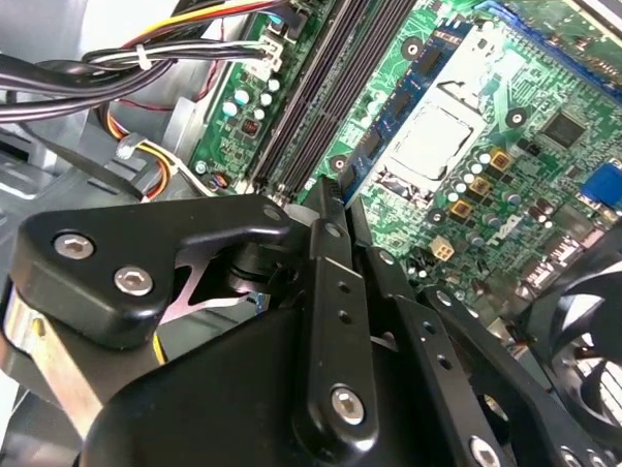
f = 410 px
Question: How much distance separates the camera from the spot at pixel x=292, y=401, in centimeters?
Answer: About 7.0 cm.

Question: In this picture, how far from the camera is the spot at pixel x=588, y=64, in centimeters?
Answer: About 20.2 cm.

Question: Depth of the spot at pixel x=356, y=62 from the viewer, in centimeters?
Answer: About 21.9 cm.

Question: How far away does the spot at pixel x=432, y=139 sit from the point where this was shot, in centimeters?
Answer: About 23.9 cm.

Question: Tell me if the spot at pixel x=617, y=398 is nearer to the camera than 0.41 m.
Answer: Yes.

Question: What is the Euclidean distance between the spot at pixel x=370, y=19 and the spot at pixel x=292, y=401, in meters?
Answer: About 0.199 m.

